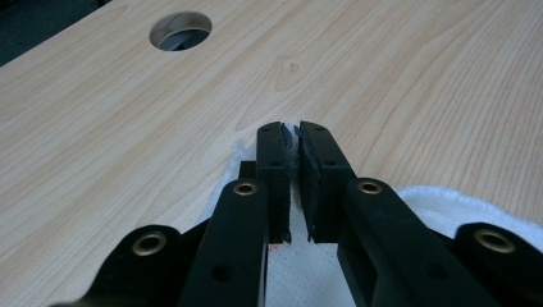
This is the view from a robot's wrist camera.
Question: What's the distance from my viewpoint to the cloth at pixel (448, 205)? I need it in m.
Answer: Estimated at 0.128 metres.

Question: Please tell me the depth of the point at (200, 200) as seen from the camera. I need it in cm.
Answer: It's about 14.5 centimetres away.

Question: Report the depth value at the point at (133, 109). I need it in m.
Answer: It's roughly 0.180 metres from the lens.

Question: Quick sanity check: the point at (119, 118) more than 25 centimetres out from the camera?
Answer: no

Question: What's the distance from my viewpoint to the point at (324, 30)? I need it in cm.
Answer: It's about 21.1 centimetres away.

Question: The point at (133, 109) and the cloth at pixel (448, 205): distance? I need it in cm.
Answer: 18.7 centimetres or so.

